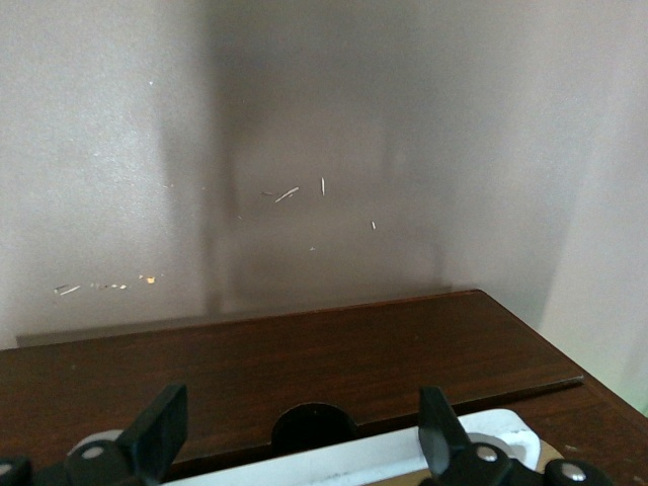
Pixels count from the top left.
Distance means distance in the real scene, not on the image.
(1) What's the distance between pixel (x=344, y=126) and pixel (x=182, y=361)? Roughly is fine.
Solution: 17 cm
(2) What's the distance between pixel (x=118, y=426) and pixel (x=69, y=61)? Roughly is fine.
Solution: 18 cm
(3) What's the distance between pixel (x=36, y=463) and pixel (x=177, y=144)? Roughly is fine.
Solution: 16 cm
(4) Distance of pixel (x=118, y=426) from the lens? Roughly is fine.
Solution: 18 cm
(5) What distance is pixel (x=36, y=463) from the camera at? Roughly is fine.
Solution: 16 cm
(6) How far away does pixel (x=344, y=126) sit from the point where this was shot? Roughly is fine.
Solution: 24 cm
